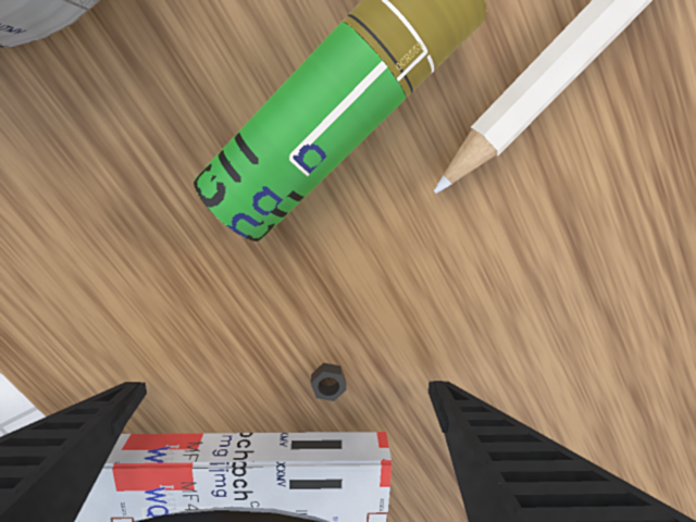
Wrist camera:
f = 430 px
Q: Depth of point (338, 425) from the viewer?
a) 13.9 cm
b) 55.2 cm
c) 7.0 cm
d) 27.7 cm
A: a) 13.9 cm
Q: Given the battery @ (331, 107) and the nut @ (330, 389), return the one farther from the camera.
a) the battery
b) the nut
A: b) the nut
Q: Find the distance between point (588, 340) and the camera.
a) 41.6 cm
b) 13.3 cm
c) 19.4 cm
d) 28.4 cm
A: b) 13.3 cm
Q: Looking at this photo, what's the depth of point (87, 109)?
a) 4.7 cm
b) 10.4 cm
A: b) 10.4 cm
Q: Can you tell me which is farther away, point (324, 169) or point (301, 444)?
a) point (301, 444)
b) point (324, 169)
A: a) point (301, 444)
Q: Which one is less deep in the scene, point (574, 119) or point (512, 363)?
a) point (574, 119)
b) point (512, 363)
A: a) point (574, 119)
Q: Find the distance between the battery @ (331, 107) and point (338, 425).
a) 10.0 cm
b) 18.3 cm
c) 33.6 cm
A: a) 10.0 cm
